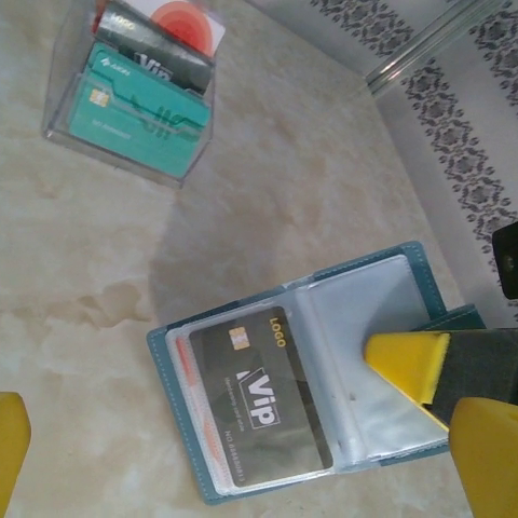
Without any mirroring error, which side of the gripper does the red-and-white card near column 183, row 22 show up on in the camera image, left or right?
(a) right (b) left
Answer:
b
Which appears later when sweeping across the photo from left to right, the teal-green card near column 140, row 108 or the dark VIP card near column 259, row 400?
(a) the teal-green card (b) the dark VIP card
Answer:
b
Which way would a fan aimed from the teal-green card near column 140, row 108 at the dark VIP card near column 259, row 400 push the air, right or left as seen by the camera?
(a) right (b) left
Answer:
a
